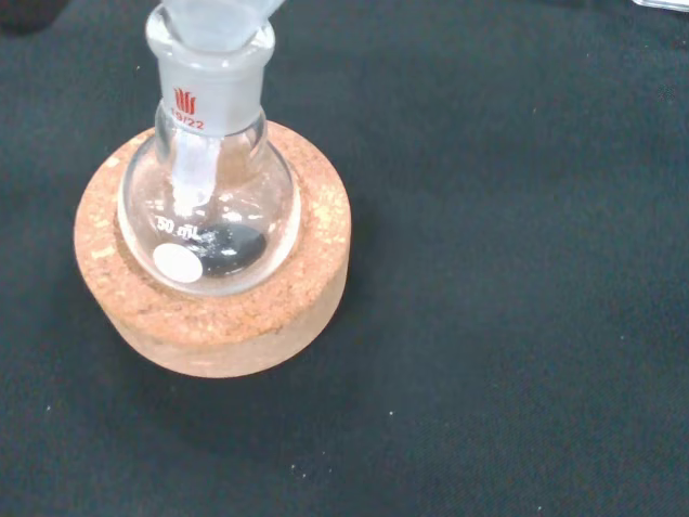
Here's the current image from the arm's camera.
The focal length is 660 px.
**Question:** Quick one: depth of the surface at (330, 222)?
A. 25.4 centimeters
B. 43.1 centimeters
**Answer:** A

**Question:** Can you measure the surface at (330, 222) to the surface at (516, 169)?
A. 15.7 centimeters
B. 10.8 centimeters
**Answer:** B

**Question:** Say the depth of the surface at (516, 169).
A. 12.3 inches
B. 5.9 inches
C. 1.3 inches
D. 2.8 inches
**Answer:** A

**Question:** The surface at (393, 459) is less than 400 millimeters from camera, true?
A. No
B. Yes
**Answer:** B

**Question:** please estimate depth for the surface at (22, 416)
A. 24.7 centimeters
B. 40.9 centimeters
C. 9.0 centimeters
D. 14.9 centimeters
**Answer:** A

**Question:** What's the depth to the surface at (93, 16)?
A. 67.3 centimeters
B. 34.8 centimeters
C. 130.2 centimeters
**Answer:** B

